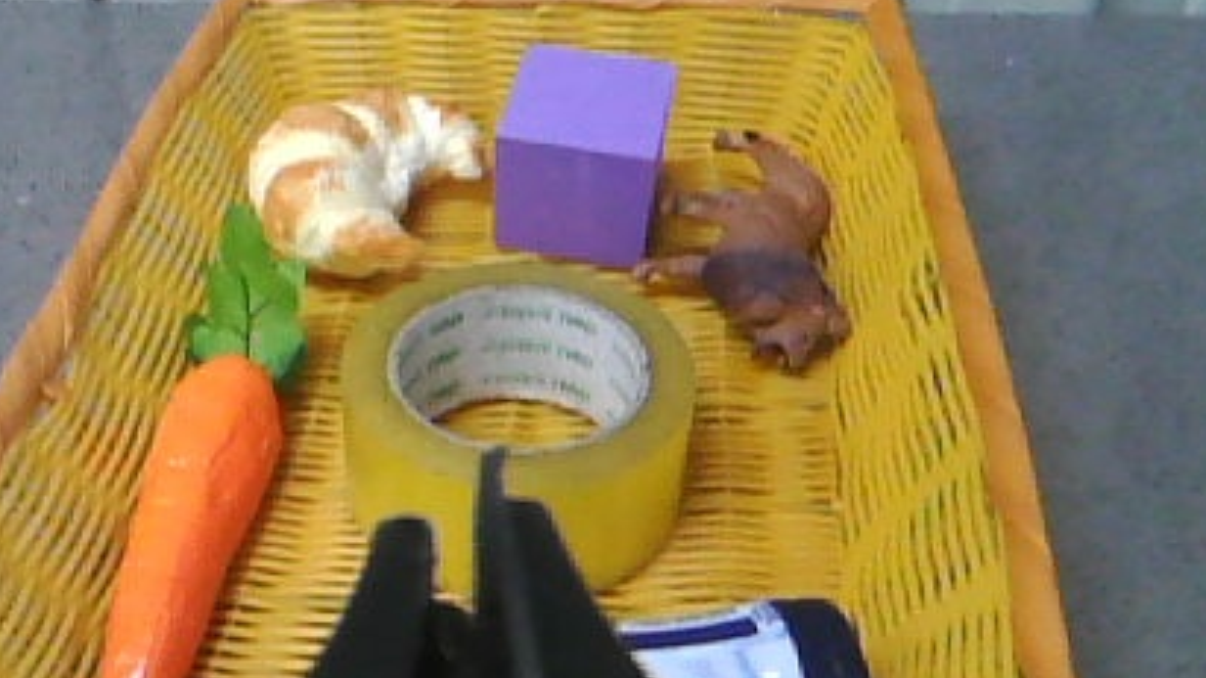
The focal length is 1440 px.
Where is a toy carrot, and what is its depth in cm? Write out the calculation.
Pixel: (218, 438)
Opposite edges: (138, 480), (255, 519)
Apparent span = sqrt((255 - 138)^2 + (519 - 480)^2) = 123 px
Physical span: about 3.8 cm
Depth = focal length * physical span / apparent span = 1440 * 3.8 / 123 = 44.5 cm
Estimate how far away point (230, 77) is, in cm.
59.2
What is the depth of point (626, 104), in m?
0.539
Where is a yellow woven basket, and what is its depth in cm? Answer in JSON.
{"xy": [870, 482], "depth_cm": 44.9}
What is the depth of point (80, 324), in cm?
48.1
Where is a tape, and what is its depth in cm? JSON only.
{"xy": [529, 333], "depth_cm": 48.7}
